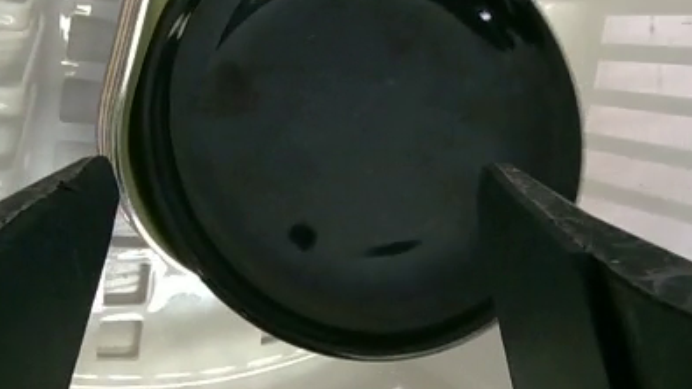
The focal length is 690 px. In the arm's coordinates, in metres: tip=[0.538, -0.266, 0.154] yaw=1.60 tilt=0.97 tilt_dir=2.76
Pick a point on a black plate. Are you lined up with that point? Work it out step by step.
Black plate: at (349, 58)
Spot straight below the gripper: (204, 153)
Error right in the image ≈ 0.047 m
Error up in the image ≈ 0.028 m
Image right, in the arm's axes = (cos(yaw), sin(yaw)) = (cos(1.60), sin(1.60)) = (-0.029, 1.000)
Image up, in the arm's axes = (-sin(yaw), cos(yaw)) = (-1.000, -0.029)
Move = error right · image right + error up · image up = 0.047 · (-0.029, 1.000) + 0.028 · (-1.000, -0.029) = (-0.029, 0.046) m
Goal = tip + move = (0.538, -0.266) + (-0.029, 0.046) = (0.509, -0.220) m
Length of the move = √((-0.029)² + 0.046²) = 0.054 m
Lined up (within 0.02 m)? 0.054 ≥ 0.02, so no
